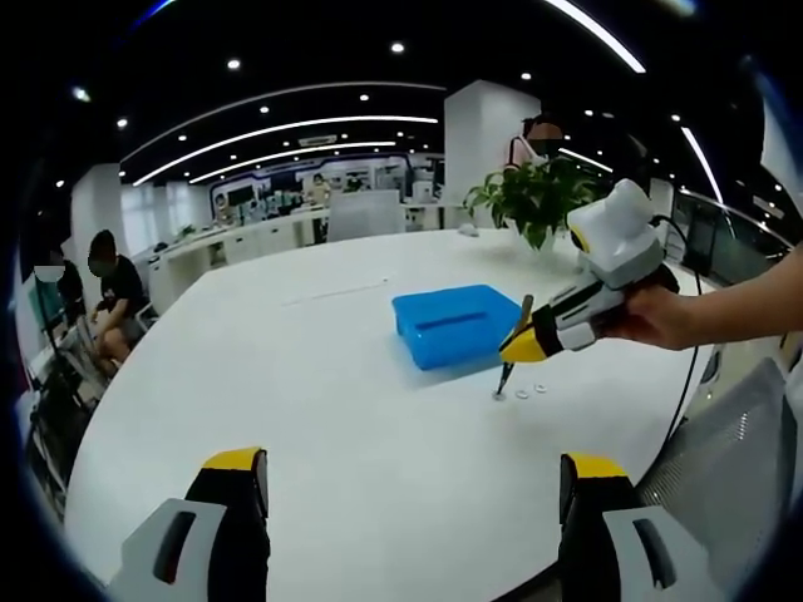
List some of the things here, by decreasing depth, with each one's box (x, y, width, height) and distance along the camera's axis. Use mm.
1. gray mesh chair: [327, 189, 77, 53], 1459 mm
2. green potted plant: [464, 157, 134, 93], 563 mm
3. blue plastic box: [391, 285, 130, 85], 414 mm

